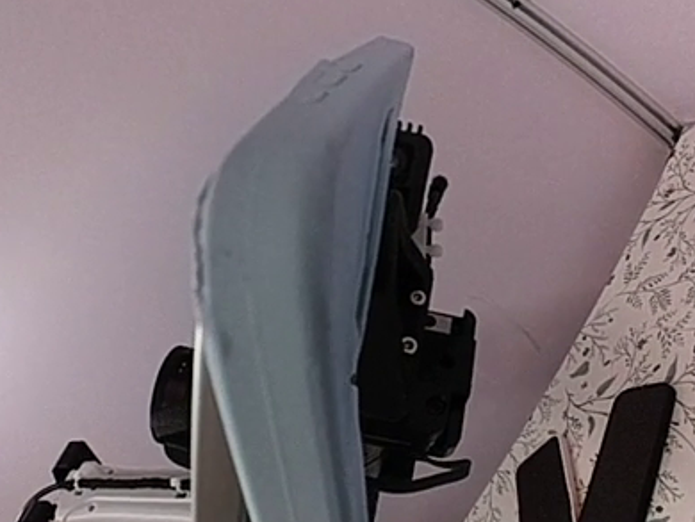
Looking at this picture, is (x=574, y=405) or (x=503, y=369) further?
(x=503, y=369)

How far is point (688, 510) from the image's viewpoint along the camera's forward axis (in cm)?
38.8

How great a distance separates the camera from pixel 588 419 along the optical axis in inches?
22.97

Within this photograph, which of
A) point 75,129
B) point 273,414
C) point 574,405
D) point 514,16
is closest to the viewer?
point 273,414

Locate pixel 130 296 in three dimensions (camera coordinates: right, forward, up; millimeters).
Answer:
(-259, 696, -41)

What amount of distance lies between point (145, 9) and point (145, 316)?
1.232 ft

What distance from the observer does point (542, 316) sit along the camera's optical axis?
2.512 feet

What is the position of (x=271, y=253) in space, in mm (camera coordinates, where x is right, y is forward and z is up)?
(-8, 61, 1)

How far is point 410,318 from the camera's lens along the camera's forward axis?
22.4 cm

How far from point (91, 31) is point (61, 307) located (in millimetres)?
340

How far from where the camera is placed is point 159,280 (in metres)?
0.70

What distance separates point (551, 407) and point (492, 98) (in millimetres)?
391

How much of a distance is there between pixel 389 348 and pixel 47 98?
0.65 meters

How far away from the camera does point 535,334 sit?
76.5 centimetres

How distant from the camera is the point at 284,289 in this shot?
0.198 feet

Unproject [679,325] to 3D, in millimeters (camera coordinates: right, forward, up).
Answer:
(323, 528, -61)

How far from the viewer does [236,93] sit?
704 millimetres

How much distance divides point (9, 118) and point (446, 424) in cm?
68.4

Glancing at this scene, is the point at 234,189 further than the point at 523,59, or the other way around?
the point at 523,59

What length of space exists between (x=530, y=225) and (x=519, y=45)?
0.24 meters

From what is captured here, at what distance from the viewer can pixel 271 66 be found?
0.71 metres

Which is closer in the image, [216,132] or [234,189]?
[234,189]

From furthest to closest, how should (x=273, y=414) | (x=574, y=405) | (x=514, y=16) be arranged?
(x=514, y=16)
(x=574, y=405)
(x=273, y=414)
